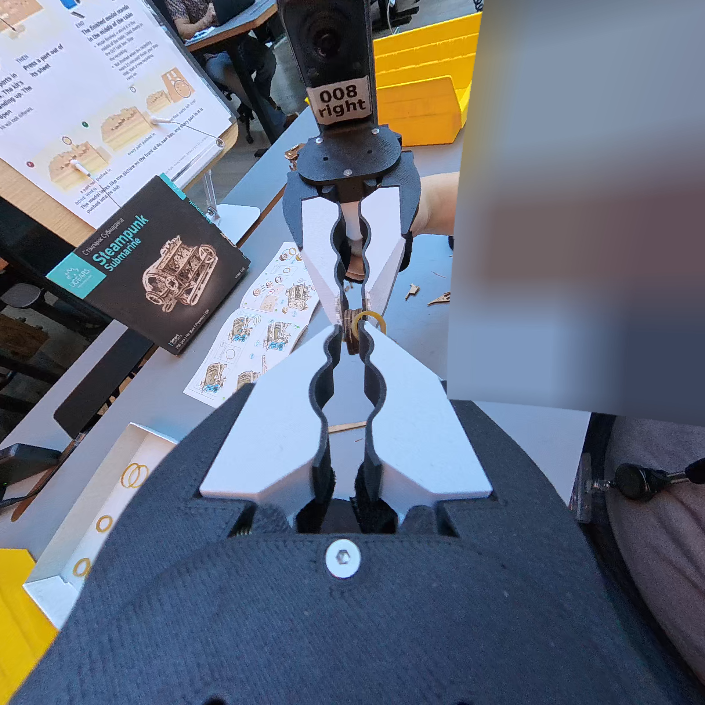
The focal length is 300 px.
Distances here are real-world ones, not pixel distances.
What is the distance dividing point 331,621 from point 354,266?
236 millimetres

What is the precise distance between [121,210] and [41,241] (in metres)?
0.93

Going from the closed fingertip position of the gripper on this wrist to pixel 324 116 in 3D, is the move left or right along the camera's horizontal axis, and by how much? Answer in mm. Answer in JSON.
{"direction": "left", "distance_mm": 19}

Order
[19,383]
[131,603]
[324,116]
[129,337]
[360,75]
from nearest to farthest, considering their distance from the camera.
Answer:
[131,603] < [360,75] < [324,116] < [129,337] < [19,383]

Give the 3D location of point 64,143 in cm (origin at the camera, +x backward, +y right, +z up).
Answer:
(-38.0, -36.9, 26.9)

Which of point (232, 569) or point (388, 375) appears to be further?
point (388, 375)

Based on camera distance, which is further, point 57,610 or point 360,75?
point 57,610

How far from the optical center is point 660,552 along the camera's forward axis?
24.5 cm

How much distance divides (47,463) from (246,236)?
1.581 ft

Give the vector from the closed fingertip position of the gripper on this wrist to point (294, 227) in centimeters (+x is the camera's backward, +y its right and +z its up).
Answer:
(-3.9, -3.7, 6.7)

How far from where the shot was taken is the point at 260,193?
2.135 feet

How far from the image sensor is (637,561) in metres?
0.26

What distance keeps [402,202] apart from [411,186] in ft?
0.05

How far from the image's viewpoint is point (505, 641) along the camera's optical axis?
4.1 cm

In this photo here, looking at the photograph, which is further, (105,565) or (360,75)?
(360,75)

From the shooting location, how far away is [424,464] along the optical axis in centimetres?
7.0

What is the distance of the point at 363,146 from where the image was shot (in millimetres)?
204

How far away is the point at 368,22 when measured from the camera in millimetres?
150

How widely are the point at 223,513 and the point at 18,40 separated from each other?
606 millimetres

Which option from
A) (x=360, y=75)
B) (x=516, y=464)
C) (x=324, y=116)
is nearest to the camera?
(x=516, y=464)

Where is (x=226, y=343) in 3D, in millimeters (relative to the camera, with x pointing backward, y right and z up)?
(-445, -190, 14)

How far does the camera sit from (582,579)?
0.05 metres

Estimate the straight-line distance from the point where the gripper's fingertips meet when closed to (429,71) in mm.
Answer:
726

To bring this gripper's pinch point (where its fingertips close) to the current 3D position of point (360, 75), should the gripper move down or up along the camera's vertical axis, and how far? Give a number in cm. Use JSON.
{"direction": "up", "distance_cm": 15.1}

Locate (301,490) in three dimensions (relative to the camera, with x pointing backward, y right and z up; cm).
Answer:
(-7.0, -1.2, -3.3)

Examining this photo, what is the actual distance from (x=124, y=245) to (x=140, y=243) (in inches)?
0.74

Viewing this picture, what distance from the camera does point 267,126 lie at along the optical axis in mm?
2332
